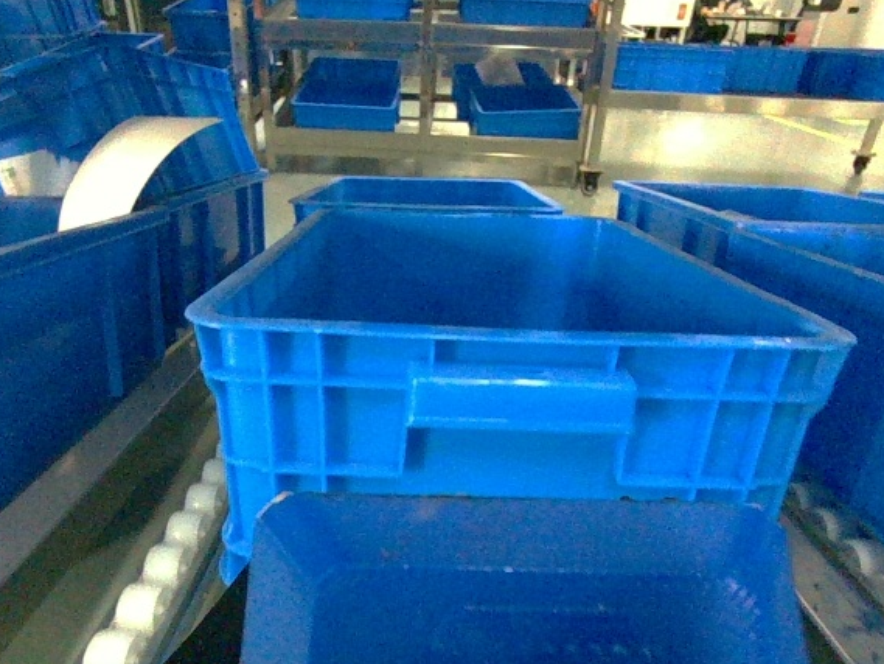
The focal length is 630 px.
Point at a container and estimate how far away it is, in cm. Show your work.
Location: (390, 366)
Edges: (211, 389), (851, 340)
Size in pixels = sqrt((851 - 211)^2 + (389 - 340)^2) = 642 px
Physical size ≈ 30.4 cm
Distance from the camera = focal length * physical size / size in pixels = 630 * 30.4 / 642 = 29.8 cm
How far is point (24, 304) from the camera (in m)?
0.43
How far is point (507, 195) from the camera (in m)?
1.07
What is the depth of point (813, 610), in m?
0.34
